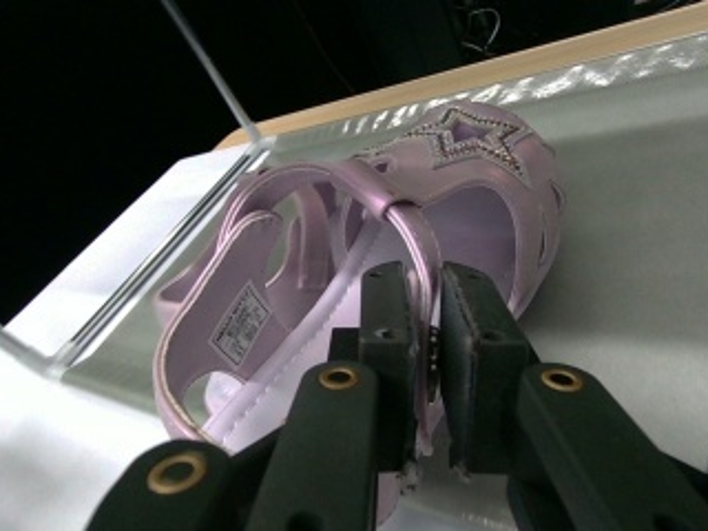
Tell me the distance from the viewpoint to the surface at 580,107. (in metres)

About 0.257 metres.

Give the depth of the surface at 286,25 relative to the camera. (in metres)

About 1.440 metres.

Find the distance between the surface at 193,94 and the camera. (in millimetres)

About 1154 millimetres.

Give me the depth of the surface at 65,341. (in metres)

About 0.370 metres.

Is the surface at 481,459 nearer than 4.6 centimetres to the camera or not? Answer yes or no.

No.

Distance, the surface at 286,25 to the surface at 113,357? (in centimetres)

About 137.5 centimetres.

